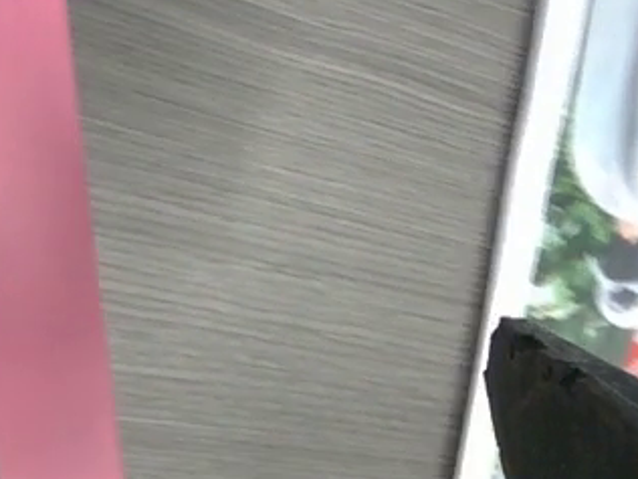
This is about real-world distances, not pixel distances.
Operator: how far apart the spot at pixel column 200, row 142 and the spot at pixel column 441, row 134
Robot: Approximately 7.7cm.
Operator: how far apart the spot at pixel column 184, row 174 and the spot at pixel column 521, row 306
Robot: Approximately 13.1cm.
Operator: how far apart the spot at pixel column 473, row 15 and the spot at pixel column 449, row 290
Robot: Approximately 8.9cm.
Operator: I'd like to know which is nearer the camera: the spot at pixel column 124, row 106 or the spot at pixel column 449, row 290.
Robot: The spot at pixel column 124, row 106.
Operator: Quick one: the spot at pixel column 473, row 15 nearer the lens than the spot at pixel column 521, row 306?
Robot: Yes.
